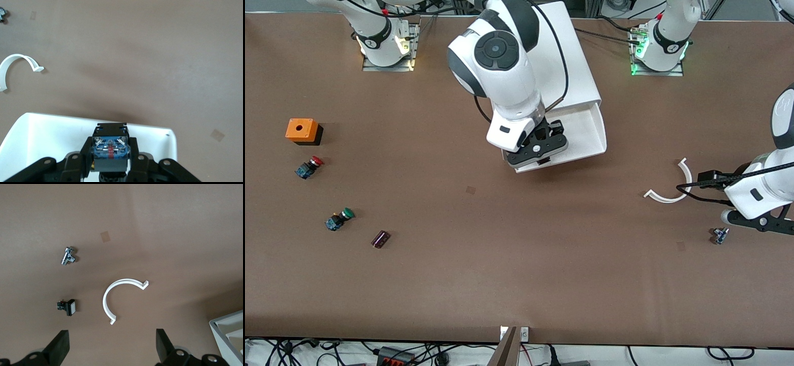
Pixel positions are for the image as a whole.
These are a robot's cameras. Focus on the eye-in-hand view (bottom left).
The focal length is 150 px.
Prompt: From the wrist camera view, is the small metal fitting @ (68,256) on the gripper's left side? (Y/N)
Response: Y

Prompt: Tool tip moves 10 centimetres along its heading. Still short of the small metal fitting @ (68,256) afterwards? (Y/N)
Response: Y

